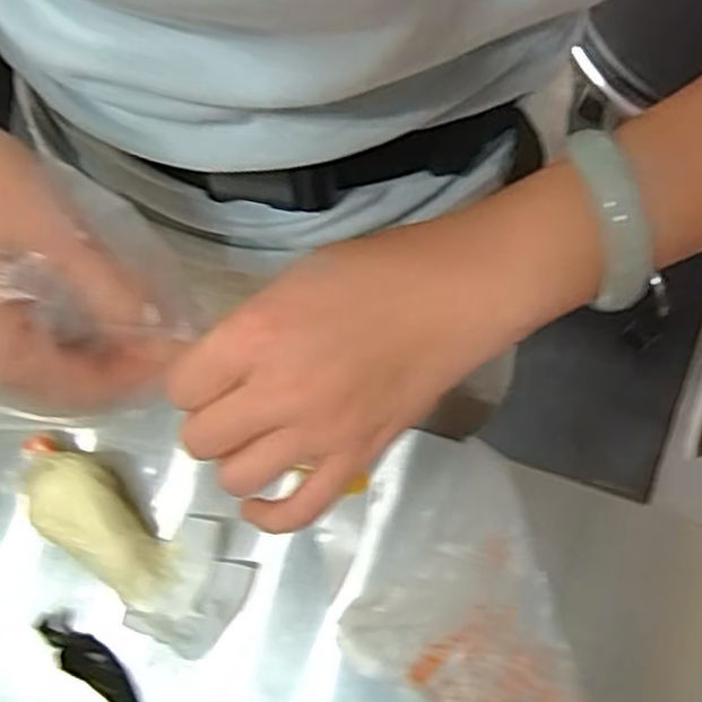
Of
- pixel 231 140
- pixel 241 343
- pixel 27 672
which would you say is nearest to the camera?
pixel 241 343

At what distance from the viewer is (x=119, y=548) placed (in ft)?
1.446

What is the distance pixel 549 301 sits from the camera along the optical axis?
276 mm

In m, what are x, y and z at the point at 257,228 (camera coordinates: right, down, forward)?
(-0.043, -0.055, 0.366)

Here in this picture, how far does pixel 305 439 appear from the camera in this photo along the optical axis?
268 mm

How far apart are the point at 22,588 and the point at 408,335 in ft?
5.210

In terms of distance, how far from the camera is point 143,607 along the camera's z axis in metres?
0.443

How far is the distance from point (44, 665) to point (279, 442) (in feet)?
5.396

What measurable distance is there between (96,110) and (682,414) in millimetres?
1178

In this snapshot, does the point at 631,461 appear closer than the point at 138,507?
No

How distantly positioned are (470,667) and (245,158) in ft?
1.007

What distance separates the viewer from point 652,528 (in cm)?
119.9

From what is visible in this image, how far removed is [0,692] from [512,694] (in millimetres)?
1442

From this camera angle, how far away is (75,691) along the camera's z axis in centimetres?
166.6

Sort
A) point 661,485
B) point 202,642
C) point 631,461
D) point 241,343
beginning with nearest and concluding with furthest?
point 241,343, point 202,642, point 661,485, point 631,461

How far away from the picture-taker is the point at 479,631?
0.451 m

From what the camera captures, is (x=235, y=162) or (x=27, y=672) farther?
(x=27, y=672)

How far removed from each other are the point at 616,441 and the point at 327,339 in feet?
4.289

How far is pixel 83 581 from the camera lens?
1706mm

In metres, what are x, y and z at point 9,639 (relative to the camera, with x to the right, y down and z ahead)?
(-0.708, 0.596, 1.571)

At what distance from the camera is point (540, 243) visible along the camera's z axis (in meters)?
0.267

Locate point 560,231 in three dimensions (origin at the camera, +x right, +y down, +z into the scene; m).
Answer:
(0.068, -0.038, 0.266)

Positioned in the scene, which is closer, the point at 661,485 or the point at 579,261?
the point at 579,261
